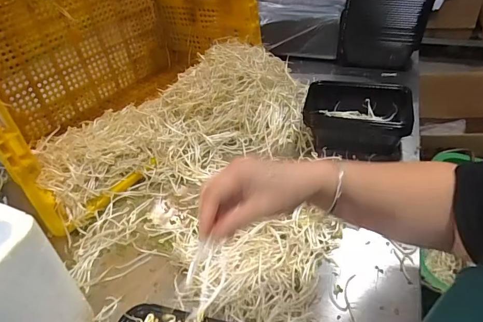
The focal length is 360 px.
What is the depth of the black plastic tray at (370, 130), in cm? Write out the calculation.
Opposite edges: (303, 120), (414, 120)
Actual size ≈ 20.6 cm
Size in the image = 414 - 303 = 111 px
Depth = focal length * actual size / size in the image = 360 * 20.6 / 111 = 66.8 cm
